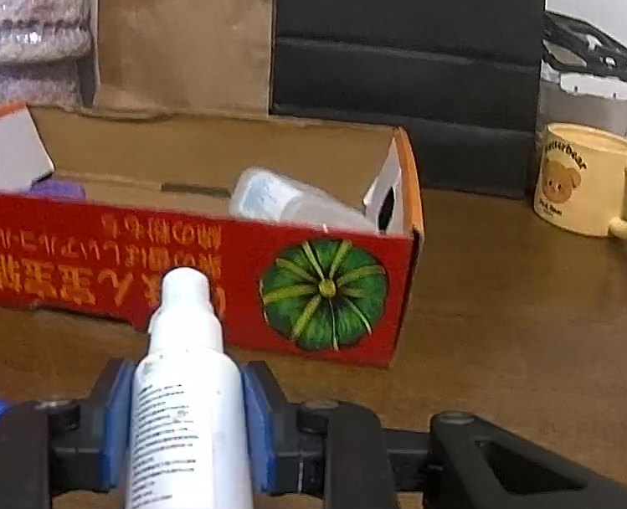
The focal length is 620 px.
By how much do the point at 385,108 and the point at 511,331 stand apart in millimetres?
293

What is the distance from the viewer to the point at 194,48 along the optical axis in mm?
614

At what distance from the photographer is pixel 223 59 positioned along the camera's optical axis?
2.011 feet

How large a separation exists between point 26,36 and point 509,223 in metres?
0.513

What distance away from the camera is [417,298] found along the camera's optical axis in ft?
1.248

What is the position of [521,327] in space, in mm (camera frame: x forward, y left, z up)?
(358, -126, -44)

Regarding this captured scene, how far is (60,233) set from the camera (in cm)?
29.2

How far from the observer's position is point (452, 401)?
28.8cm

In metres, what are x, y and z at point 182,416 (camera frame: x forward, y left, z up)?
(0.114, 0.024, -0.031)

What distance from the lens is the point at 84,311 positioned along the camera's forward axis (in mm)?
323

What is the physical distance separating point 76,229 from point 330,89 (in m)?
0.349

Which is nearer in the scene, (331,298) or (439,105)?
(331,298)

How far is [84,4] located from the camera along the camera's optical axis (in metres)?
0.620

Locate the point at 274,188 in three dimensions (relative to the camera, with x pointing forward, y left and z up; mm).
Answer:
(362, 22, 38)

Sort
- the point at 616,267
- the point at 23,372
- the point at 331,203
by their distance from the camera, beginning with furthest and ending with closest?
the point at 616,267
the point at 331,203
the point at 23,372

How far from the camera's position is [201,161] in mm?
511

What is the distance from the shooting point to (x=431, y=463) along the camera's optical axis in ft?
0.301

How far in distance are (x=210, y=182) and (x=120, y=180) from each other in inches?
3.22

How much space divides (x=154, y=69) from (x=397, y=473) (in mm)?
614

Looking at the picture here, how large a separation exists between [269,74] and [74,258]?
36.8cm

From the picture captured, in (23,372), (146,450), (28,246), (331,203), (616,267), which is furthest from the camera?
(616,267)

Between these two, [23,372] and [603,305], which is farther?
[603,305]
